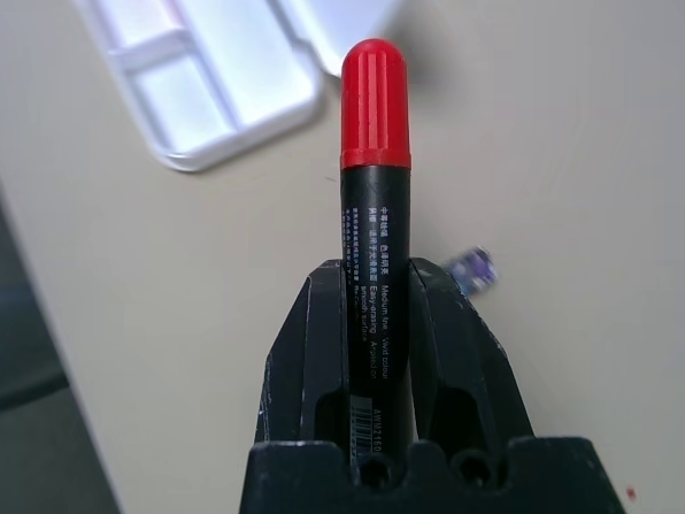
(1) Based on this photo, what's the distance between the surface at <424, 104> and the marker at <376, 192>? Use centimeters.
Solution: 14.3
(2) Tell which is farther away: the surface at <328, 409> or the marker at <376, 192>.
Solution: marker at <376, 192>
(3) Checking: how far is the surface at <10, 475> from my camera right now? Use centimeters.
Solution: 44.6
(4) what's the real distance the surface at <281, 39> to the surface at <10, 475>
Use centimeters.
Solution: 49.1
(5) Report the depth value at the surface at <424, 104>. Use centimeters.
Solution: 24.0
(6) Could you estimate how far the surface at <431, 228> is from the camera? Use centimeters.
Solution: 23.0
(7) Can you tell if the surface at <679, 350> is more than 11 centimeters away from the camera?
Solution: yes
